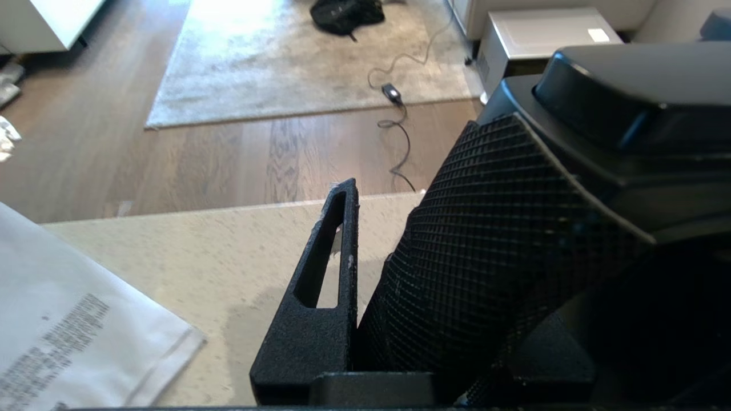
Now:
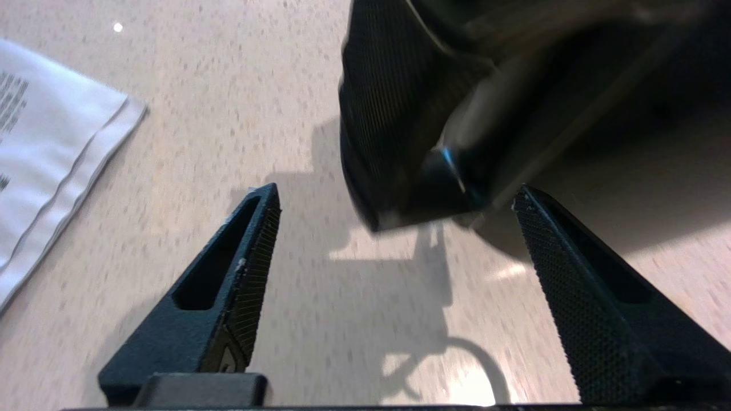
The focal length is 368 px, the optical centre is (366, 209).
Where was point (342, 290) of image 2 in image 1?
out of view
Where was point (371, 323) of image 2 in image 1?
out of view
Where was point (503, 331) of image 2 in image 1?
out of view
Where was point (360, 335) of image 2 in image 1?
out of view
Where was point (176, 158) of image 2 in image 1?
[225, 394]
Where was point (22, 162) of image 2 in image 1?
[85, 387]
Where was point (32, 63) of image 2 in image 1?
[115, 287]
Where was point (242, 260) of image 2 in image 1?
on the gripper
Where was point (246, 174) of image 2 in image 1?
out of view
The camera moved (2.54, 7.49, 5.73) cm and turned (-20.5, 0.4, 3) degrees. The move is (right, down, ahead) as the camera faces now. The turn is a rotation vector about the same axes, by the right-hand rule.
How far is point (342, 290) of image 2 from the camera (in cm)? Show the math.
Match in image 1: out of view, so can't triangulate
Depth ≈ 21.9 cm
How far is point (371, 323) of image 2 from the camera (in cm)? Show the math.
Match in image 1: out of view, so can't triangulate
Depth ≈ 21.3 cm
